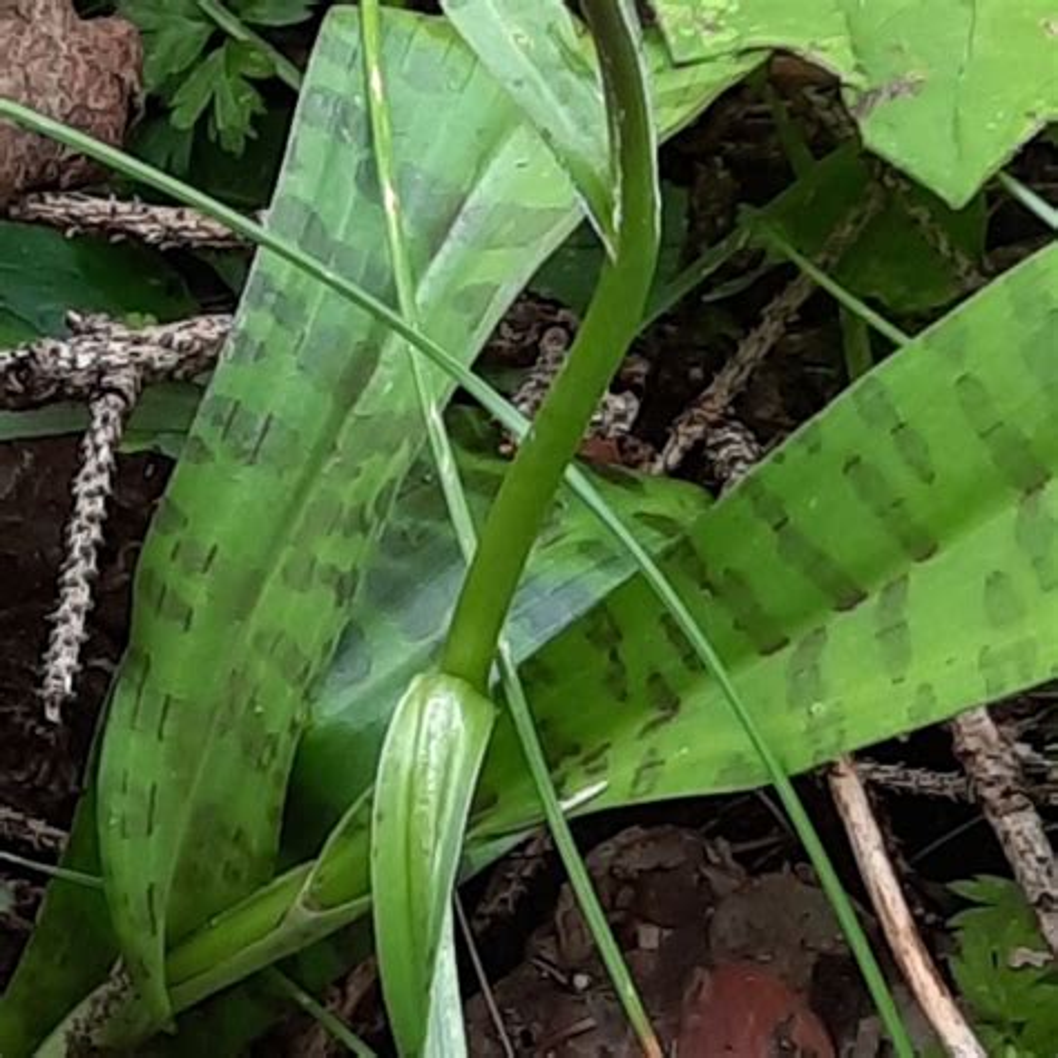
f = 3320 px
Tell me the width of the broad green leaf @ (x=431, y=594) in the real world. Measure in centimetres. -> 2.0 centimetres
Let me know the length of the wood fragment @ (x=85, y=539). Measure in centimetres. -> 4.0 centimetres
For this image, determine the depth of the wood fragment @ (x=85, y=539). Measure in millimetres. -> 370 millimetres
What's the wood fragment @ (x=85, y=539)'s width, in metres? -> 0.004 metres
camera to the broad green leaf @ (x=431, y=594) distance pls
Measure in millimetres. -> 365 millimetres
